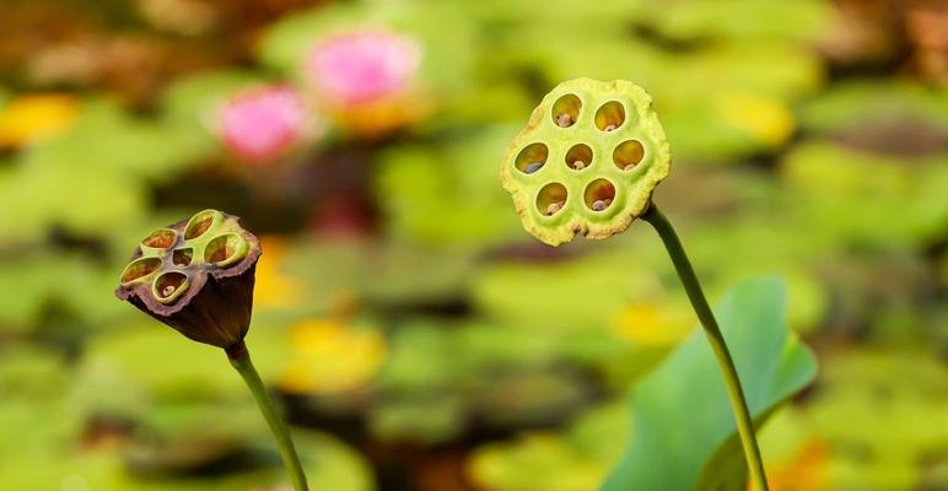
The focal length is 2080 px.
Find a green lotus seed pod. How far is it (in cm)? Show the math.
Pixel: (586, 161)
Opposite edges: (526, 228), (647, 93)
Size in pixels = sqrt((647 - 526)^2 + (228 - 93)^2) = 181 px
True size: about 7.8 cm
Distance from the camera = focal length * true size / size in pixels = 2080 * 7.8 / 181 = 89.6 cm
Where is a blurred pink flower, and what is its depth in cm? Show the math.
Pixel: (362, 66)
Opposite edges: (307, 74), (420, 57)
Size in pixels = sqrt((420 - 307)^2 + (74 - 57)^2) = 114 px
True size: about 11.1 cm
Distance from the camera = focal length * true size / size in pixels = 2080 * 11.1 / 114 = 202.5 cm
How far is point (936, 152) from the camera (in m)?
1.941
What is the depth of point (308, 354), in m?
1.747
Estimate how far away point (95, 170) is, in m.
2.058
